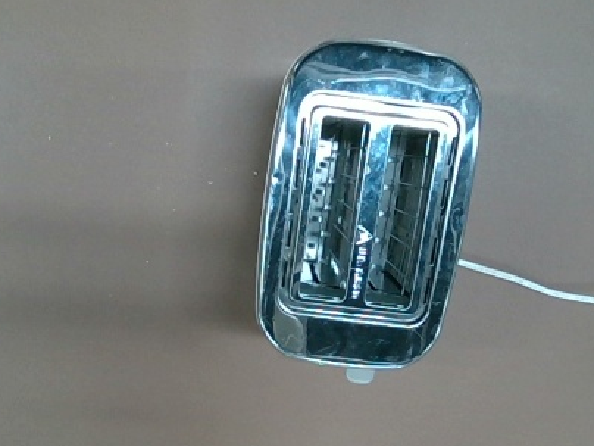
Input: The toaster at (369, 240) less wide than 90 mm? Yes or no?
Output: No
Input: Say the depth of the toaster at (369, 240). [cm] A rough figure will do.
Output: Approx. 44 cm
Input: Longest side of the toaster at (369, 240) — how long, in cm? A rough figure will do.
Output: Approx. 24 cm
